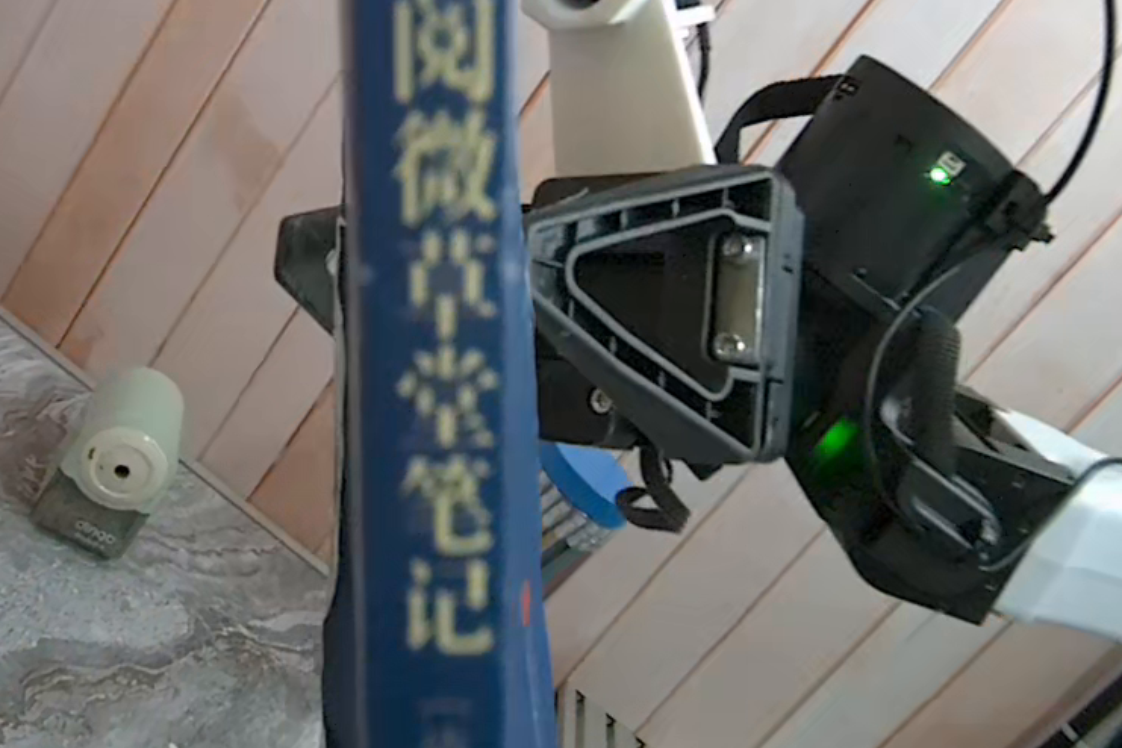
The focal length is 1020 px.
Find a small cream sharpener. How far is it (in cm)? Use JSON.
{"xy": [114, 461], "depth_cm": 54.2}
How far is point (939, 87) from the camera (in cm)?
65.5
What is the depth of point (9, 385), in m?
0.64
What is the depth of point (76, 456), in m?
0.55
